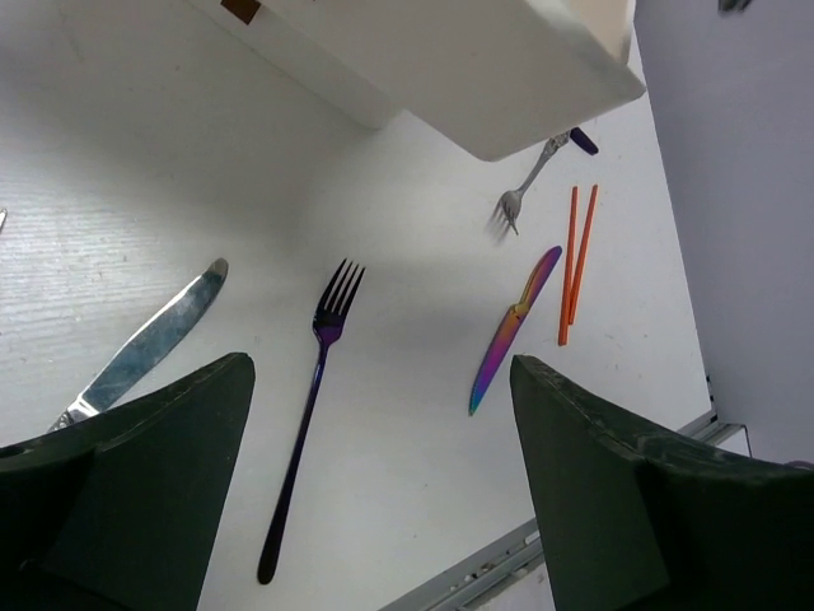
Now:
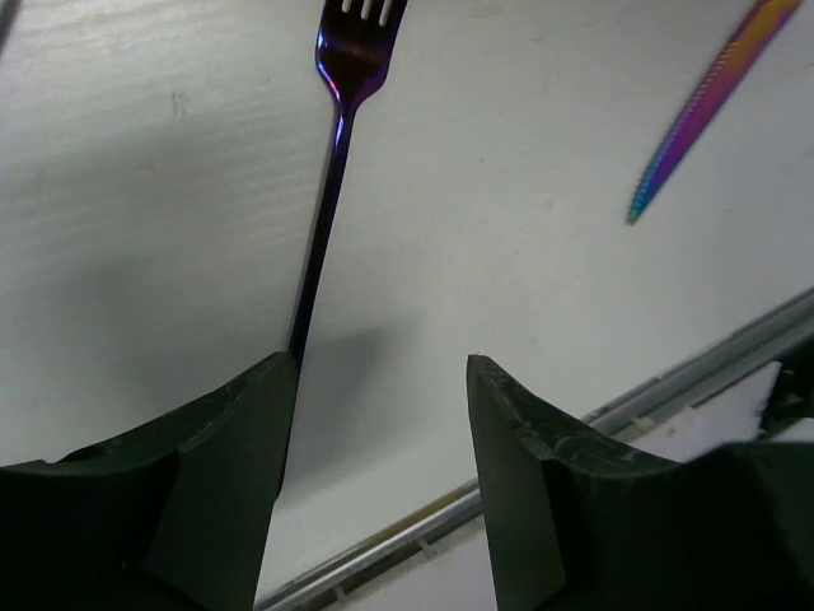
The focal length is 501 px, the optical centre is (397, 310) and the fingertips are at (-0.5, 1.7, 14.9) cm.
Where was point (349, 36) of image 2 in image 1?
[326, 316]
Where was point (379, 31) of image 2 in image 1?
[339, 316]
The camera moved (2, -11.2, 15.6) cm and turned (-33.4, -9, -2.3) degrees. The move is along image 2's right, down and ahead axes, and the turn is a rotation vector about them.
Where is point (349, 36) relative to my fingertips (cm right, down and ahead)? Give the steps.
Match in image 1: (326, 316)
Lens distortion: small
With the camera's turn undone = (326, 316) rotated by (33.4, 9, 2.3) degrees = (408, -12)
Disparity in x = 408 - 349 = 59 px
Pixels from centre = 408 - 397 = 11 px
Depth = (focal length * move right - pixels from centre * move ahead) / disparity = (501 * 2 - 11 * 15.6) / 59 = (1002 - 171.6) / 59 = 830.4 / 59 = 14.1 cm
Right of the camera = (x - centre x) * depth / focal length = (349 - 397) * 14.1 / 501 = -1.4 cm
Down from the camera = (y - centre y) * depth / focal length = (36 - 310) * 14.1 / 501 = -7.7 cm
From the fingertips = (right, down, depth) - fingertips = (-1.4, -7.7, 14.1) - (-0.5, 1.7, 14.9) = (-0.9, -9.4, -0.8) cm
Would the fingertips close on that exact spot? no
